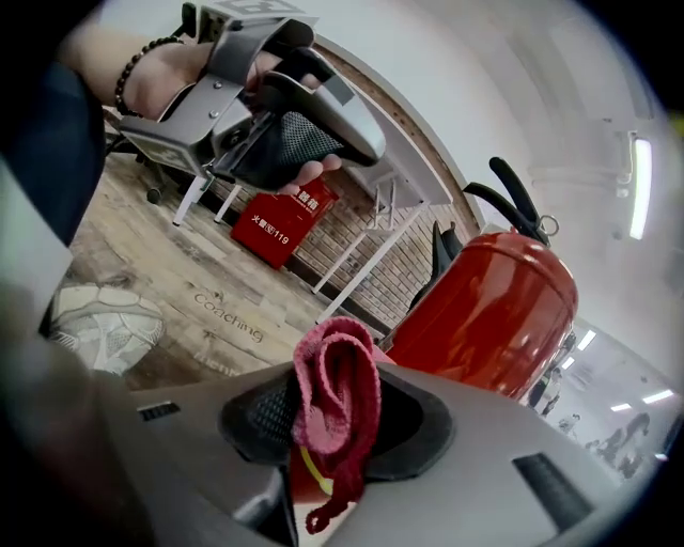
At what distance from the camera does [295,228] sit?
79.0 cm

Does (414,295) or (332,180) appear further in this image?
(414,295)

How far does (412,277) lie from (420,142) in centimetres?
104.7

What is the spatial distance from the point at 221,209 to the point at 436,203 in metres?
1.038

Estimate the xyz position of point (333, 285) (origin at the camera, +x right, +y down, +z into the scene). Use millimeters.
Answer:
(-40, 46, 1149)

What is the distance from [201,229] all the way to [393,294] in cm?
130.7

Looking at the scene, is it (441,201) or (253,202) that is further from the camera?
(253,202)

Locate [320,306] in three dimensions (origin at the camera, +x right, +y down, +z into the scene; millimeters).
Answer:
(-110, 151, 901)

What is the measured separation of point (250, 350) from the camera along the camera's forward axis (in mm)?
327

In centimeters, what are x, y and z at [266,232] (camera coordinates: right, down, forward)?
(-37.0, -23.9, 76.4)

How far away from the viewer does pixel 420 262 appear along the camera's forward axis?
1.227 m

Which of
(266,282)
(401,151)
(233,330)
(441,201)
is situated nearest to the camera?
(233,330)

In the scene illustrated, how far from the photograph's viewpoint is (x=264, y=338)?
15.59 inches

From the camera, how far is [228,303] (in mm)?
391

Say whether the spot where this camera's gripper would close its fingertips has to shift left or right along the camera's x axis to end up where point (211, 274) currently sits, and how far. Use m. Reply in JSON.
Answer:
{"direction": "left", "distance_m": 0.389}

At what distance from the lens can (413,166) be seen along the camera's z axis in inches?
19.02

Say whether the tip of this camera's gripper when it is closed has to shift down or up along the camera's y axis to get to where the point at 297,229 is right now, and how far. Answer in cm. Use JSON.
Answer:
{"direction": "up", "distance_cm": 31.1}

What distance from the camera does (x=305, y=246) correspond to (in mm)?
1020

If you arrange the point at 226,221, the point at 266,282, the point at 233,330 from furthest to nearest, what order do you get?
1. the point at 226,221
2. the point at 266,282
3. the point at 233,330

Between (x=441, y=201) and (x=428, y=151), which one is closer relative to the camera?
(x=441, y=201)

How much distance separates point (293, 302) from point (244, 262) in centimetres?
28.4

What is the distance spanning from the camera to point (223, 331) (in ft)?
1.021

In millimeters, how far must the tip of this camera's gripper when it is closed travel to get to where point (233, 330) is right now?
343

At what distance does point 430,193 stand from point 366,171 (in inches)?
14.19

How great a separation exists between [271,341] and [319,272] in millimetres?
724

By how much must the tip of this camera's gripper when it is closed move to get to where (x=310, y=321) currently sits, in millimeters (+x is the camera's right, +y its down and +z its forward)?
(-117, 124, 562)

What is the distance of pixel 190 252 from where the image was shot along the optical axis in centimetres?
41.2
